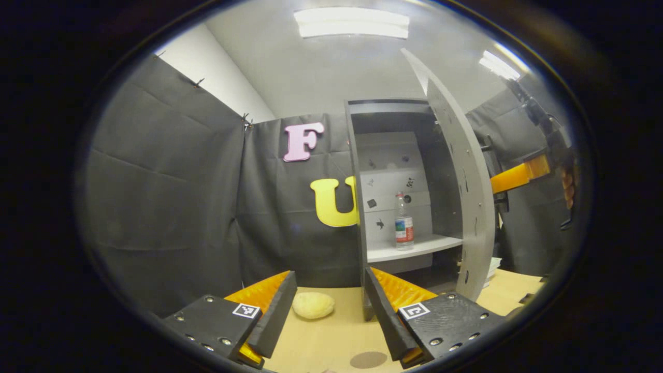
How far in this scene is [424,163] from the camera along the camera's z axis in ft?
2.41

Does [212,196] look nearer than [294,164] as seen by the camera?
Yes

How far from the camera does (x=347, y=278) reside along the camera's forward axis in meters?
0.81

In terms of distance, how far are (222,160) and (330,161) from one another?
0.71 m

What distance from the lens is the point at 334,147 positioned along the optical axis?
3.473ft

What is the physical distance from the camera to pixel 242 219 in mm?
914

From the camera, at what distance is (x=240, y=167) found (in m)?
1.03

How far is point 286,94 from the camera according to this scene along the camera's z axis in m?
2.11

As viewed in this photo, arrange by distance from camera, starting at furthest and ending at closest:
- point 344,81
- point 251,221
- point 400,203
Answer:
1. point 344,81
2. point 251,221
3. point 400,203

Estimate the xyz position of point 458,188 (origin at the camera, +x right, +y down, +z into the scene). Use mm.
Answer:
(447, -1, 456)

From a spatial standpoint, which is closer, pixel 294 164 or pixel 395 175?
pixel 395 175

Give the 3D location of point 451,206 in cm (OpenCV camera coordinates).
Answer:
(46.5, 8.0, 50.9)

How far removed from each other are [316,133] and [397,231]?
35.72 inches

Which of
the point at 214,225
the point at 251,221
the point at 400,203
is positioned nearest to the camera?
the point at 400,203

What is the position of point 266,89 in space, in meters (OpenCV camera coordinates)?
(-0.970, -1.692, 1.948)

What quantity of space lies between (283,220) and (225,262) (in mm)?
464

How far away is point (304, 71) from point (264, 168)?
1.72 metres

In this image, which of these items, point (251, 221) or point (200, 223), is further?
point (251, 221)

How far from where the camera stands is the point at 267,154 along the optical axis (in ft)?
3.50

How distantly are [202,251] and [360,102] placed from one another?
1076 mm

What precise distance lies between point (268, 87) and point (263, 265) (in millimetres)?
2531

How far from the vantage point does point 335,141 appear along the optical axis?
1077 millimetres

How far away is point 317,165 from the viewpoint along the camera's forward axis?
1.02m
